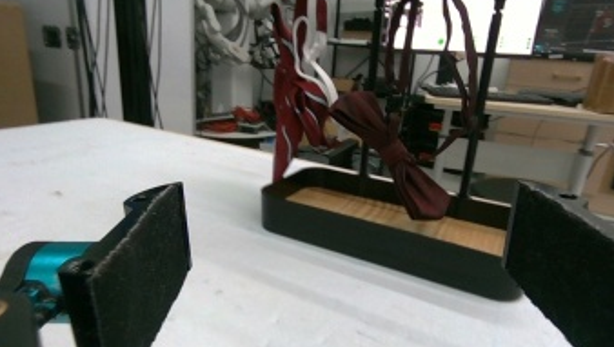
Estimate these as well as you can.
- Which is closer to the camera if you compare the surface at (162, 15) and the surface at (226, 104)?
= surface at (162, 15)
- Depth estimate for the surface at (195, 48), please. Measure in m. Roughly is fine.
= 2.6
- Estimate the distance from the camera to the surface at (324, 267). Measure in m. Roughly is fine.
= 0.3
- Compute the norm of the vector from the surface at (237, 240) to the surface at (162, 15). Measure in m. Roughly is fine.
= 2.4
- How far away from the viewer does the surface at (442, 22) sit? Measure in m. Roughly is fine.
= 1.6
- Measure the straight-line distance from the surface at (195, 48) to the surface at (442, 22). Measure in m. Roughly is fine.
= 1.7
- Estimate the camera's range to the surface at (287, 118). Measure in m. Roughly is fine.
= 0.3
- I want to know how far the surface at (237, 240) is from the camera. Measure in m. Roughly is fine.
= 0.3
